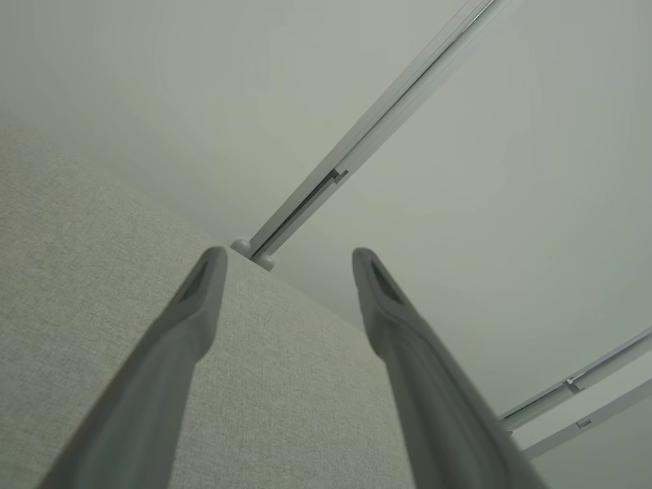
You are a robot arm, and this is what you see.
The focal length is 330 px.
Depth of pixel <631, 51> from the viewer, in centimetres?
61.1 centimetres
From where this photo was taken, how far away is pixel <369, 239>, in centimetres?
76.5 centimetres
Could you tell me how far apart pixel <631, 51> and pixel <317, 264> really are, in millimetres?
731 millimetres
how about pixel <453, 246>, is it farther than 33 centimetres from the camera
Yes
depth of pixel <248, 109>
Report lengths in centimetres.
58.7 centimetres
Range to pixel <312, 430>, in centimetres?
29.8 centimetres
